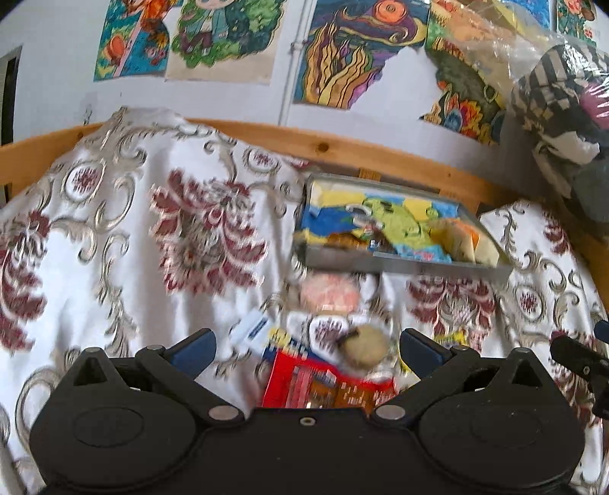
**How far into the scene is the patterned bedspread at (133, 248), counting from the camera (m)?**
About 0.261 m.

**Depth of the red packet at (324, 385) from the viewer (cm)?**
About 25.1 cm.

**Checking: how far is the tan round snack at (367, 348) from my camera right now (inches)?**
About 10.9 in.

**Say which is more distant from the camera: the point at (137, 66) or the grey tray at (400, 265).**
The point at (137, 66).

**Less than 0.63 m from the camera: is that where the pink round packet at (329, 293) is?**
Yes.

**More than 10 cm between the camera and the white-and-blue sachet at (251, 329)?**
Yes.

